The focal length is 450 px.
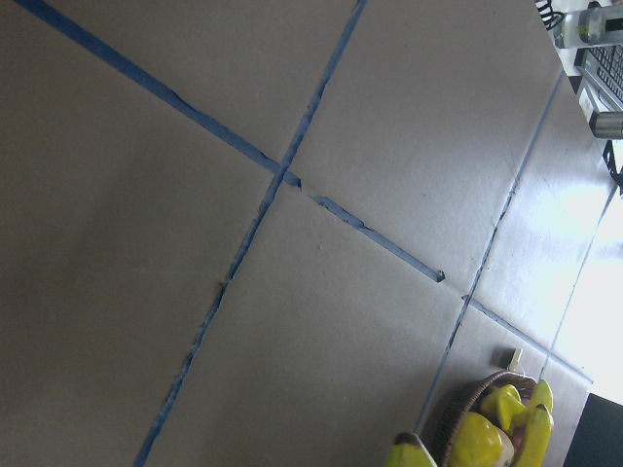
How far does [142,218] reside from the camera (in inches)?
12.67

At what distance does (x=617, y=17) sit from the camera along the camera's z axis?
78.8 cm

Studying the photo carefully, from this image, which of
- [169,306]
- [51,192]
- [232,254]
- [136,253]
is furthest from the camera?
[232,254]

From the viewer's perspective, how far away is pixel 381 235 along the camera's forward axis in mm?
498

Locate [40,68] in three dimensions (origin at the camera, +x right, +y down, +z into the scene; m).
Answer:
(-0.159, -0.098, 0.265)

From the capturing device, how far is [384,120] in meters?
0.467

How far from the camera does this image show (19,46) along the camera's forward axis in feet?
0.840

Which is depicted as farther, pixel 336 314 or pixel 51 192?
pixel 336 314

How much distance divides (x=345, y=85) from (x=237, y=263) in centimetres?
19.3

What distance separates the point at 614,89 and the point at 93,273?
1.243 metres

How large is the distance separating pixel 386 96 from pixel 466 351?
1.370 feet

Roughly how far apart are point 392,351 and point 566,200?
49.4cm

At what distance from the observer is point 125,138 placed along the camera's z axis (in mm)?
303

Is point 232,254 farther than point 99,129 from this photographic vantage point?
Yes

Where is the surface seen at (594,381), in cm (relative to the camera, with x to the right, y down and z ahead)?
(74.6, 38.6, 119.2)

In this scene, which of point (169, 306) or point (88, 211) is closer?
point (88, 211)

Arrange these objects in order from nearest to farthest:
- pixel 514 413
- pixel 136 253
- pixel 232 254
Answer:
pixel 136 253 → pixel 232 254 → pixel 514 413

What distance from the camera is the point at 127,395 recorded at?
13.39 inches

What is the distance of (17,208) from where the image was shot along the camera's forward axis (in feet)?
0.889

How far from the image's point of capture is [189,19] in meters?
0.316

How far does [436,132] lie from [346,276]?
20.4 cm

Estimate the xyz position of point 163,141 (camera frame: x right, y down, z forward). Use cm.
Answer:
(-10.5, -6.7, 32.0)

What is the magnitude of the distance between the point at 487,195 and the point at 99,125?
511 millimetres
